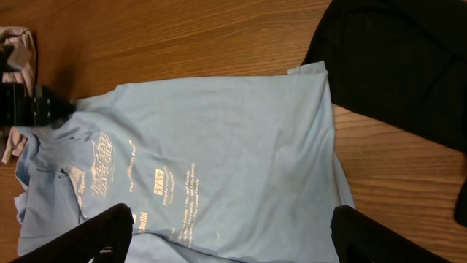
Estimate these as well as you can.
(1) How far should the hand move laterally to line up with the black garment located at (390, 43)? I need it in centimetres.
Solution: Right by 17.3 centimetres
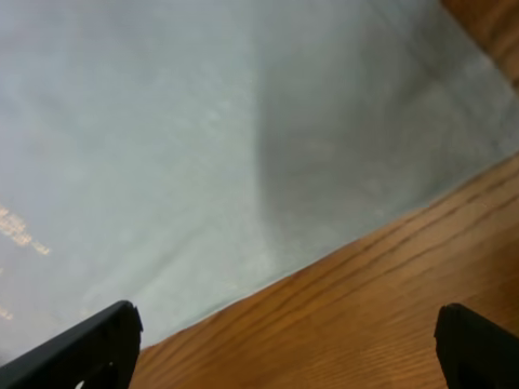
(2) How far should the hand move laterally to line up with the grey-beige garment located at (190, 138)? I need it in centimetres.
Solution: Left by 4.5 centimetres
